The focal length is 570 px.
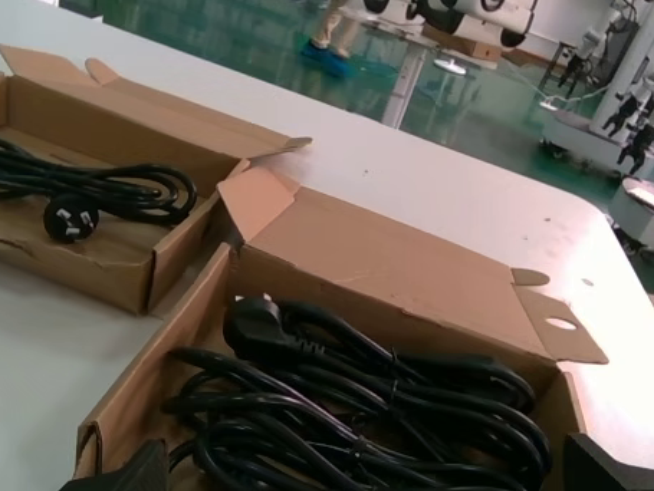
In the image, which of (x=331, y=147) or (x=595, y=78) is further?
(x=595, y=78)

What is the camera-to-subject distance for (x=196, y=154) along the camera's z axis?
508 millimetres

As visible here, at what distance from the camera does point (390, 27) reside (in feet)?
5.519

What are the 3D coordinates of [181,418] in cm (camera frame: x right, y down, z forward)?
(-7.8, 9.3, 30.9)

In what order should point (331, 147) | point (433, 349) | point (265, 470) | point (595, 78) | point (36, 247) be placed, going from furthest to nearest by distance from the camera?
1. point (595, 78)
2. point (331, 147)
3. point (433, 349)
4. point (36, 247)
5. point (265, 470)

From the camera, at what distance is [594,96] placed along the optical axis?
301.5cm

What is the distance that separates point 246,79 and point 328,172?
0.299m

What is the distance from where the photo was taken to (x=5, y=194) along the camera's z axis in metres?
0.435

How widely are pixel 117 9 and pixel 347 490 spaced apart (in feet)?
12.683

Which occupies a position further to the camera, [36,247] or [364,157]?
[364,157]

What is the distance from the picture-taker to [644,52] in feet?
8.328

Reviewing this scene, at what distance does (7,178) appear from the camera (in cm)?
42.8

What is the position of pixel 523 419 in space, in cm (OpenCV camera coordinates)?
(11.1, 9.8, 31.8)

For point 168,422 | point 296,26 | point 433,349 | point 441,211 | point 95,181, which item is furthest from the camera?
point 296,26

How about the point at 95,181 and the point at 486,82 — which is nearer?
the point at 95,181

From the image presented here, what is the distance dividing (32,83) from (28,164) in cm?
12.0

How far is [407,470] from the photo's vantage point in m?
0.287

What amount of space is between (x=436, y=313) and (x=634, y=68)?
274.0 centimetres

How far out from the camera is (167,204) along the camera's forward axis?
0.430m

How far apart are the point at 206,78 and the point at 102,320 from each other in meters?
0.531

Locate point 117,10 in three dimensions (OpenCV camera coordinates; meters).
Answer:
(-1.316, -1.476, 3.487)

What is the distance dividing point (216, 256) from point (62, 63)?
15.73 inches

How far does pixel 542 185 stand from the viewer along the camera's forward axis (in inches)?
32.39
